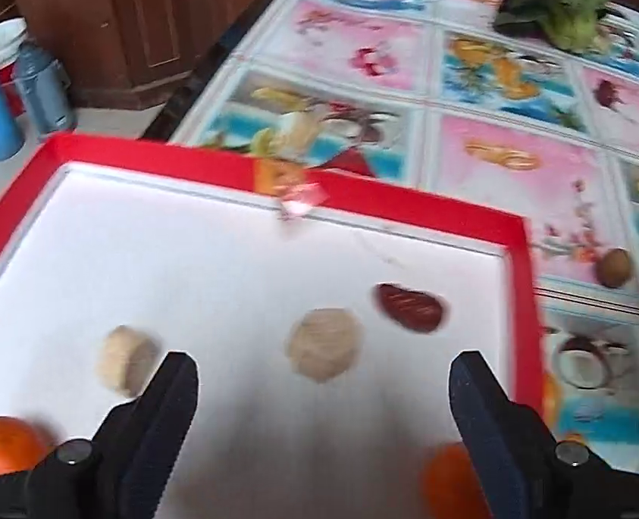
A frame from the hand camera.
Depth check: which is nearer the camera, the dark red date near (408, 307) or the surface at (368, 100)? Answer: the dark red date near (408, 307)
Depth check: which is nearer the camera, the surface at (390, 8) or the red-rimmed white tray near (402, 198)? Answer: the red-rimmed white tray near (402, 198)
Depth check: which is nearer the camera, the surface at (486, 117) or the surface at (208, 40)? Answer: the surface at (486, 117)
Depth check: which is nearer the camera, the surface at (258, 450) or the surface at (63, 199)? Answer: the surface at (258, 450)
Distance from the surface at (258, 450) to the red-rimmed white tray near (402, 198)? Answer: ~13.0 centimeters
